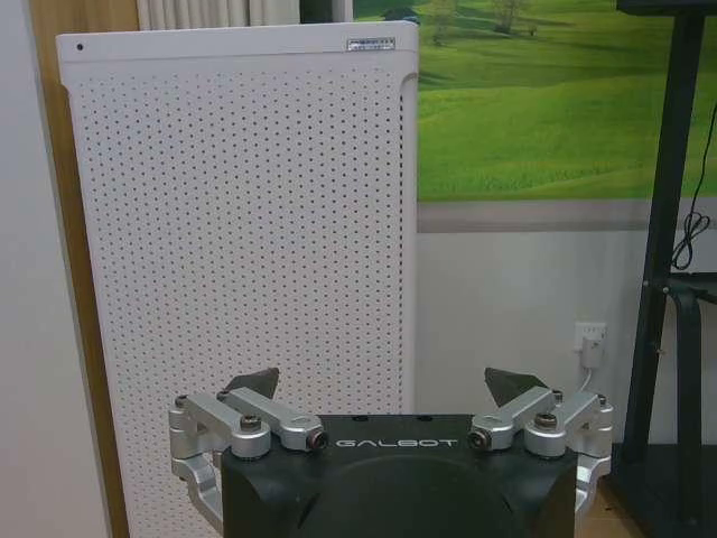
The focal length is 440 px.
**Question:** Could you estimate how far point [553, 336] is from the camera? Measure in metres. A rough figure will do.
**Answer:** Approx. 1.26 m.

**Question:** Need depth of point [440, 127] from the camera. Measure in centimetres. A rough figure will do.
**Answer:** Approx. 116 cm.

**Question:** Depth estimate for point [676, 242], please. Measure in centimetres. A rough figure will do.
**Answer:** Approx. 118 cm.

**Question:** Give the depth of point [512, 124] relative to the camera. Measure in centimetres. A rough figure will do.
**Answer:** Approx. 115 cm.

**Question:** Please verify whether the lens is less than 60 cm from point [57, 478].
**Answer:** No.

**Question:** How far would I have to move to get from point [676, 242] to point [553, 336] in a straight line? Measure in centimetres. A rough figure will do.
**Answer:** Approx. 40 cm.

